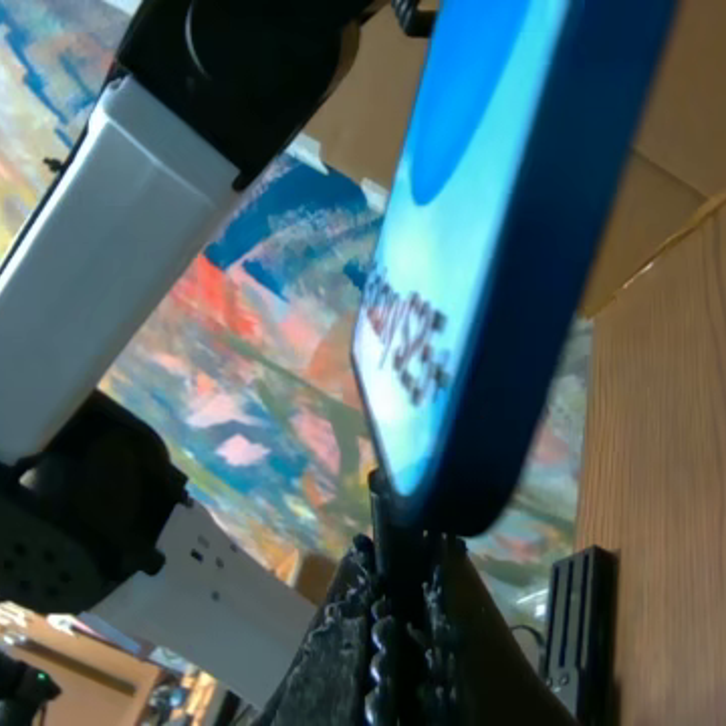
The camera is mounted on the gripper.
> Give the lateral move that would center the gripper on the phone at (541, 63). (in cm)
About 1.2 cm to the right.
